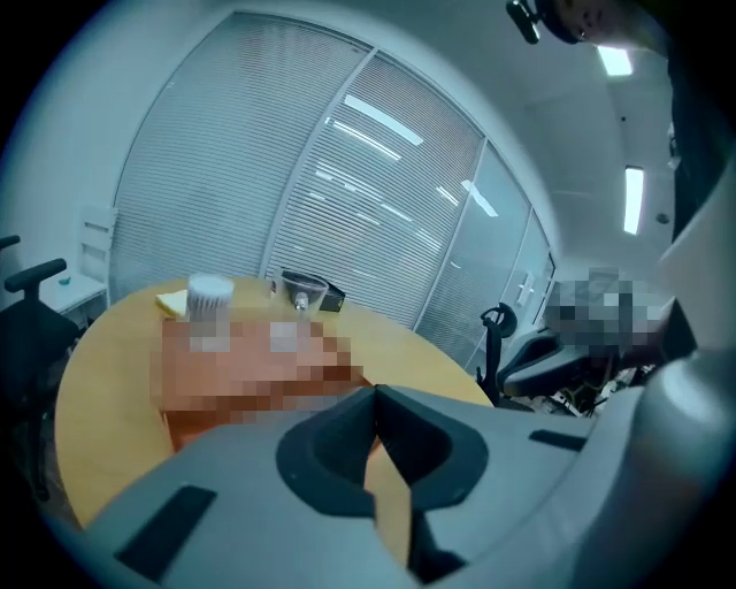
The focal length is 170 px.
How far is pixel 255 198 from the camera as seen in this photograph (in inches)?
26.98

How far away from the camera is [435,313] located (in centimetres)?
134.5

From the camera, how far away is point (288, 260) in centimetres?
84.4

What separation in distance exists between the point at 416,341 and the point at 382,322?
0.17 m

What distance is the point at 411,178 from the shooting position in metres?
0.93

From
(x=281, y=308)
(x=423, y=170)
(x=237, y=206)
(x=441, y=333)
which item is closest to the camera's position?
(x=281, y=308)

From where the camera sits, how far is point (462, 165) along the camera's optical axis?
101.1 centimetres

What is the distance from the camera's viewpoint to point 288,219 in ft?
2.56

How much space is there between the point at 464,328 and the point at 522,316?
4.913 feet

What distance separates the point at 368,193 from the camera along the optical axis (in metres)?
0.88

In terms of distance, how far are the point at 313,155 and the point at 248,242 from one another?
54.5cm

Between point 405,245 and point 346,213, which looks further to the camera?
point 405,245

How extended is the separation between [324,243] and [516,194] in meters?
1.96

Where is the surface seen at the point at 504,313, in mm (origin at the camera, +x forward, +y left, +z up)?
(812, -731, -94)

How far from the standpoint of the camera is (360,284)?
1034mm

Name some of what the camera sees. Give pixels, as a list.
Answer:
- white-capped small bottle (208, 297)
- clear glass (301, 289)

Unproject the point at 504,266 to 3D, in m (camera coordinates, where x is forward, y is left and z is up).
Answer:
(1.528, -1.383, 0.313)

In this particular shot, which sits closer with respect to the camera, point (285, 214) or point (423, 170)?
point (285, 214)
